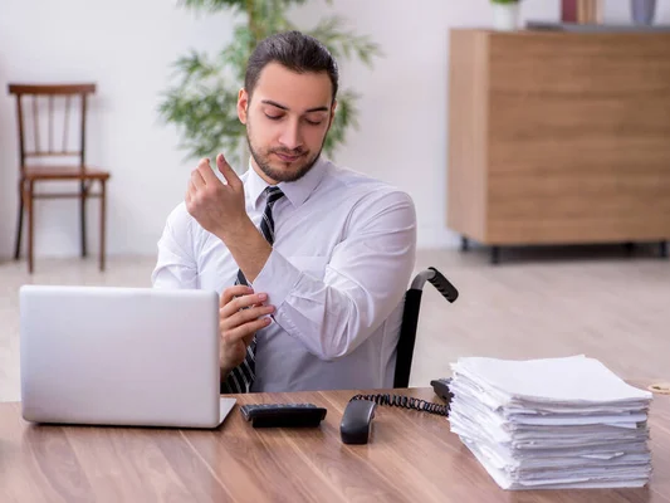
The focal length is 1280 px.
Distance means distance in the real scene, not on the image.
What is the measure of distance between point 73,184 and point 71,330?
202 inches

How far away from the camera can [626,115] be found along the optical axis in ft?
22.3

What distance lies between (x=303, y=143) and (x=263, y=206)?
10.2 inches

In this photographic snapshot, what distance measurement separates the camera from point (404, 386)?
8.22 ft

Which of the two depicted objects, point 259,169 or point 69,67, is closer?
point 259,169

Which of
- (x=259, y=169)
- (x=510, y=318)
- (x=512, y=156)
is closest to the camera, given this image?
(x=259, y=169)

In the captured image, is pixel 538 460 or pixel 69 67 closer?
pixel 538 460

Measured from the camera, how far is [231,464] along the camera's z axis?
1.81 m

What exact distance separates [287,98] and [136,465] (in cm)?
85

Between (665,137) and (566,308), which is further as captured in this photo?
(665,137)

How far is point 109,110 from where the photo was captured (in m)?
6.86

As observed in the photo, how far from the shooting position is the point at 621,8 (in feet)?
24.2

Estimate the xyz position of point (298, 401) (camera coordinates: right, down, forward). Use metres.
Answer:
(-0.06, 0.25, 2.11)

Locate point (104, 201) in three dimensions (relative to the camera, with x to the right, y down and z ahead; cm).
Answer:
(-118, -25, 655)

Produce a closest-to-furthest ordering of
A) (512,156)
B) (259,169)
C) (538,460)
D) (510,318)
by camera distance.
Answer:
(538,460), (259,169), (510,318), (512,156)

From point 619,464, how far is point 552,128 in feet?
16.8

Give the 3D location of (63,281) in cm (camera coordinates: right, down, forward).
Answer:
(-133, 14, 626)

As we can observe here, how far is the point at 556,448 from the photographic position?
5.67 ft

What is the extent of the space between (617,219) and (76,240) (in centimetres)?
294

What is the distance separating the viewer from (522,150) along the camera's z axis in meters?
6.73

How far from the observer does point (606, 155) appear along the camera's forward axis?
683cm

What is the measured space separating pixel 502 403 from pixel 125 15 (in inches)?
214

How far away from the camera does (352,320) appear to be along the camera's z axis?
232cm
